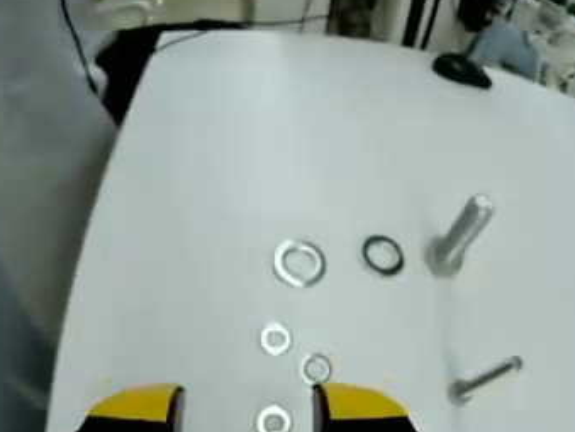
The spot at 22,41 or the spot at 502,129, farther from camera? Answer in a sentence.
That would be the spot at 502,129.
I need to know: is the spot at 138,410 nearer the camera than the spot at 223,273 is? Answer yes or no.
Yes
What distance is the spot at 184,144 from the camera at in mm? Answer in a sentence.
It's roughly 302 mm from the lens.
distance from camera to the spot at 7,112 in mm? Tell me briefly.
212 mm or so.
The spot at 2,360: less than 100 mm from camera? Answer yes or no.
No
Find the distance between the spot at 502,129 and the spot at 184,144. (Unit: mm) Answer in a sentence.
It comes to 401 mm.
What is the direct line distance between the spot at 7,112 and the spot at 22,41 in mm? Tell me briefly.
72 mm or so.
